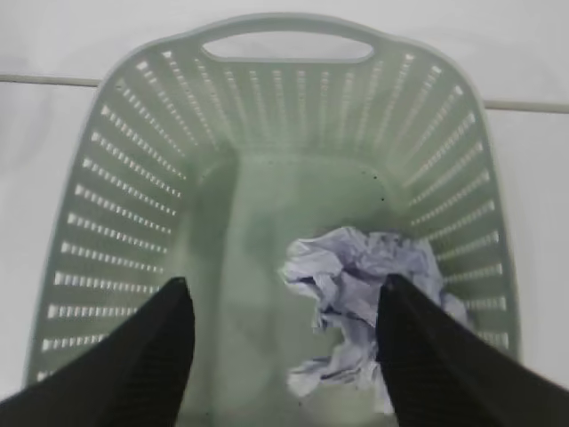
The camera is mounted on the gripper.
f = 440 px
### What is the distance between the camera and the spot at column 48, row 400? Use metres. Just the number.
0.066

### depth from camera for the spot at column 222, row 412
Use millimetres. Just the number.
219

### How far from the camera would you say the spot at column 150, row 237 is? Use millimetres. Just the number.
220

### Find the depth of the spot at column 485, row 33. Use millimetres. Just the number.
264

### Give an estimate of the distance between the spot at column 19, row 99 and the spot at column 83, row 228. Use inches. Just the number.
6.3

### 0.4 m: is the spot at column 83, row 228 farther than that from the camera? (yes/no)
No.

